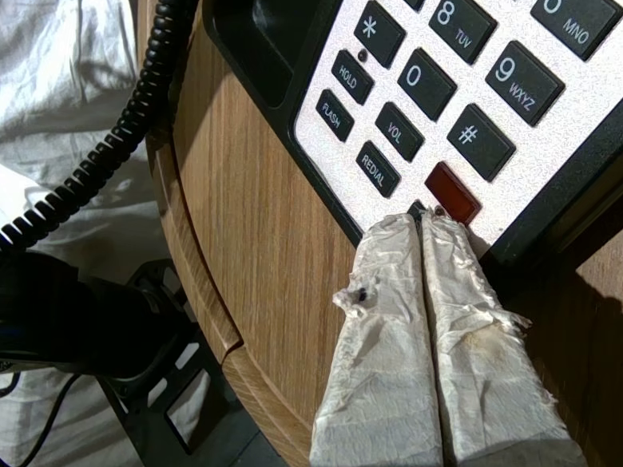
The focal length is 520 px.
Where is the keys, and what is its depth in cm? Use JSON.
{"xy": [427, 85], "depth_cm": 12.9}
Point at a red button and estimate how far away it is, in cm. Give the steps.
Location: (452, 193)
Endpoints: (432, 171), (473, 219)
Span in pixels = √((473 - 432)² + (219 - 171)²) = 63 px
True span ≈ 1.6 cm
Depth = focal length × true span / span in pixels = 520 × 1.6 / 63 = 13.2 cm
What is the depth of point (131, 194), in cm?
51.8
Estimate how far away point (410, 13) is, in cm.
12.9
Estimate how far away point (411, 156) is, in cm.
13.6
